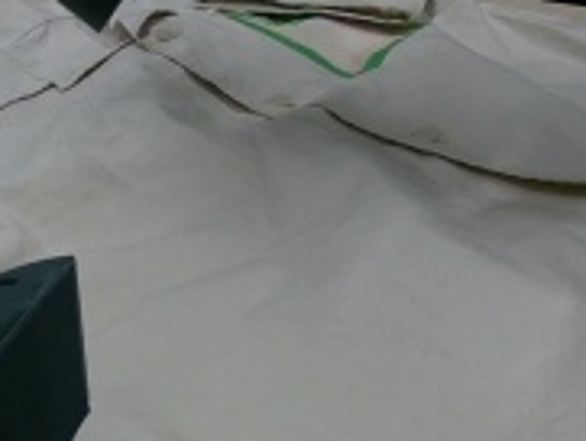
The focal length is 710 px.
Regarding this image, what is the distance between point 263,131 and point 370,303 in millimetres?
129

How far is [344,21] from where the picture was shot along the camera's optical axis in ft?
1.495

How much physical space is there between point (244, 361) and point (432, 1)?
1.216 feet

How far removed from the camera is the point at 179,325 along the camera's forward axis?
0.202m

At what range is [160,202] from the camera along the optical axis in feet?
0.862

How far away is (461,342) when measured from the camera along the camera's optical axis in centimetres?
19.2

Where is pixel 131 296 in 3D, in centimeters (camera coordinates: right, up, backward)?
(-4.9, -2.3, -21.5)

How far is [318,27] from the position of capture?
0.443 meters

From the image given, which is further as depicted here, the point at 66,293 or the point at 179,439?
the point at 179,439

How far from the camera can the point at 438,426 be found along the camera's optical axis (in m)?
0.168

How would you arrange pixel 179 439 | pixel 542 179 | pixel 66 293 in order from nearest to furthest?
1. pixel 66 293
2. pixel 179 439
3. pixel 542 179

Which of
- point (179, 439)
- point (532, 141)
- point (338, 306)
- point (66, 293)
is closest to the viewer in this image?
point (66, 293)

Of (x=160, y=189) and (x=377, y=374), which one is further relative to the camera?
(x=160, y=189)

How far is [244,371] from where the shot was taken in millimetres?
186

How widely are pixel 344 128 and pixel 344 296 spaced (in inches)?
4.79

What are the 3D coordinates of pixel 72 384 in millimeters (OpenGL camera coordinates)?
(-28, -21, -90)

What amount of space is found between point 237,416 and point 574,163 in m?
0.179

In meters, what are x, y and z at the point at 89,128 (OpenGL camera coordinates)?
(-0.093, 0.042, -0.322)

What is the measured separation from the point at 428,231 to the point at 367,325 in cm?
5.4

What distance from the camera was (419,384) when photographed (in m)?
0.179

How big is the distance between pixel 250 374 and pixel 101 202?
11.1cm

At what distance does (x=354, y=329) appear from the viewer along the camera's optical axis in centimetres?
19.9
